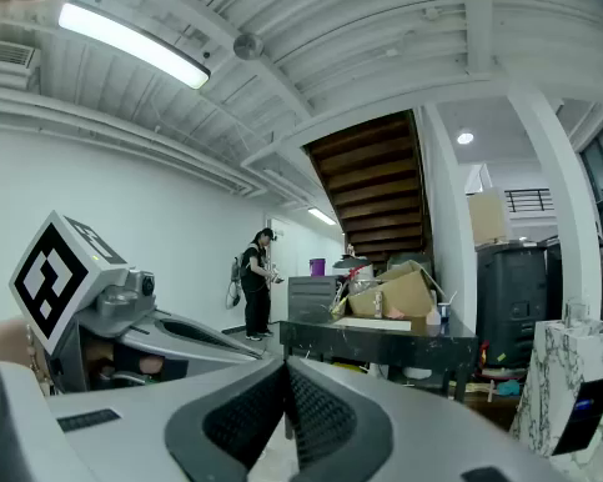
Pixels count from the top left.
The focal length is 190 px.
Input: What distance separates pixel (x=177, y=207) from the camera?
Options: 2.2 m | 1.6 m | 0.8 m | 1.1 m
Output: 2.2 m
Input: Of the two, pixel (x=260, y=108) and pixel (x=356, y=236), which one is farther back?
Options: pixel (x=260, y=108) | pixel (x=356, y=236)
Output: pixel (x=356, y=236)
Input: Measure how much further back pixel (x=347, y=337) is relative to pixel (x=416, y=356).
Output: 0.2 m
Input: Pixel (x=246, y=232) is further than pixel (x=277, y=114) by how much?
Options: 2.1 m | 0.6 m | 1.2 m
Output: 1.2 m
